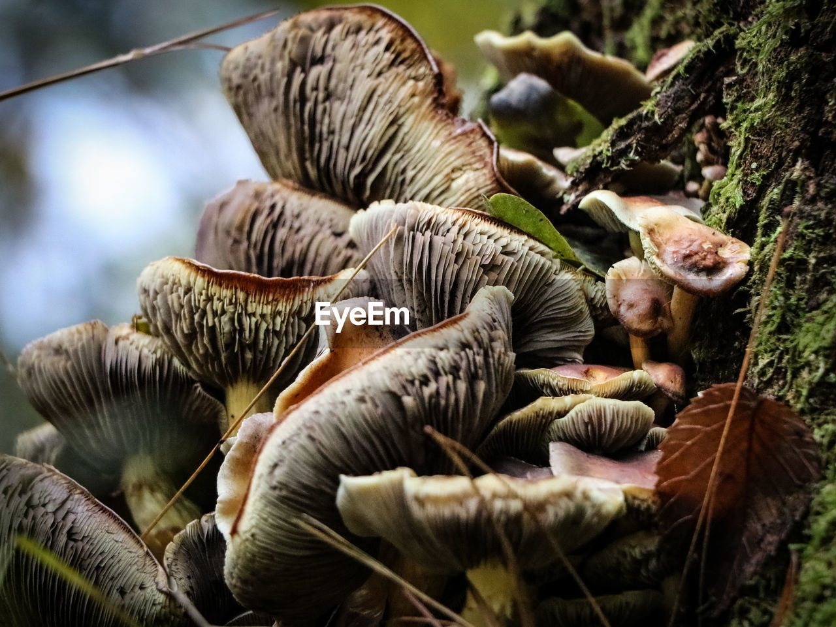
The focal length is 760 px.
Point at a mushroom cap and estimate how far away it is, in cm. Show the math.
Position in the image: (363, 445)
Opposite edges: (232, 590), (508, 292)
Span in the image = √((508 − 232)² + (590 − 292)²) = 406 px
Real span ≈ 5.6 cm
Distance from the camera = focal length × real span / span in the image = 760 × 5.6 / 406 = 10.5 cm
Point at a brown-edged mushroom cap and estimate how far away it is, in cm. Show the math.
Position in the image: (477, 515)
Opposite edges: (339, 513), (615, 518)
Span in the image = √((615 − 339)² + (518 − 513)²) = 276 px
Real span ≈ 3.5 cm
Distance from the camera = focal length × real span / span in the image = 760 × 3.5 / 276 = 9.6 cm
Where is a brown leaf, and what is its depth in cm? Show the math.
Position in the image: (740, 481)
Opposite edges: (718, 612), (746, 390)
Span in the image = √((746 − 718)² + (612 − 390)²) = 224 px
Real span ≈ 3.0 cm
Distance from the camera = focal length × real span / span in the image = 760 × 3.0 / 224 = 10.2 cm
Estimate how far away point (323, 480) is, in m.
0.105
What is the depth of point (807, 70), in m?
0.120
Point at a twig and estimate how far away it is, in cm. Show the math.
Position in the image: (262, 391)
Opposite edges: (142, 538), (396, 226)
Span in the image = √((396 − 142)² + (538 − 226)²) = 402 px
Real span ≈ 7.1 cm
Distance from the camera = focal length × real span / span in the image = 760 × 7.1 / 402 = 13.4 cm
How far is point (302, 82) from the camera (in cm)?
15.9
